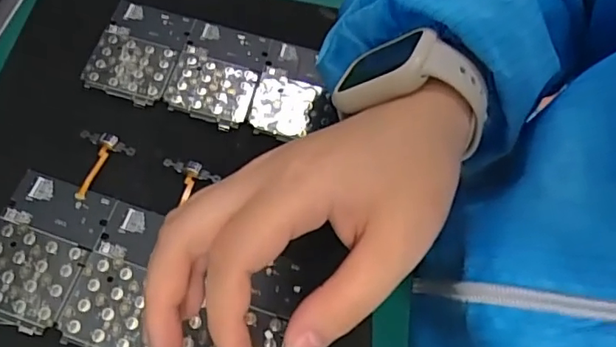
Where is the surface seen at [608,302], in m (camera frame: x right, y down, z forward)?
(0.105, 0.045, 0.220)

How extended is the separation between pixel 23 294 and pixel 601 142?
269 millimetres

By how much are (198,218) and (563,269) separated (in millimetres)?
142

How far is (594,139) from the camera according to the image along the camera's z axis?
23.8 centimetres

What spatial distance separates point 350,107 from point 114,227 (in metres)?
0.14

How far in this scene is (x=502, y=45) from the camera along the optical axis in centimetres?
24.3

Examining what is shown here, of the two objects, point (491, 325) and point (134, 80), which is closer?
point (491, 325)

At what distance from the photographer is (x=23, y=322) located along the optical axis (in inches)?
10.29

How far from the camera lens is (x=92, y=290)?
27.6cm

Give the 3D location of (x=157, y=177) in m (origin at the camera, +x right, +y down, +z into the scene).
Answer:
(-0.089, 0.002, 0.318)

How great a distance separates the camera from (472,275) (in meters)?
0.25

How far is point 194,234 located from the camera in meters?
0.20

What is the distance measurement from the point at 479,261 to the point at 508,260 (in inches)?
0.44

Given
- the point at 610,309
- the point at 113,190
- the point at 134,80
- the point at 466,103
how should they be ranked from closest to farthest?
the point at 610,309 → the point at 466,103 → the point at 113,190 → the point at 134,80

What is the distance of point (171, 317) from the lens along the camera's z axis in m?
0.20

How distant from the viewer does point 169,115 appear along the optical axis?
33.9 centimetres

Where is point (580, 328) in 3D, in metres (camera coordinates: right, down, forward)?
(0.097, 0.055, 0.221)

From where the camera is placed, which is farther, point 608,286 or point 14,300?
point 14,300

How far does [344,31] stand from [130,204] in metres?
0.15

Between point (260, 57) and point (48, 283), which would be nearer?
point (48, 283)

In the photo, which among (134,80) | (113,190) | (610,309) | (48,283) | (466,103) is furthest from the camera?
(134,80)

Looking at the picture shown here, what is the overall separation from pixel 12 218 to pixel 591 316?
10.60 inches

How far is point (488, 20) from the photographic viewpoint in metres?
0.24
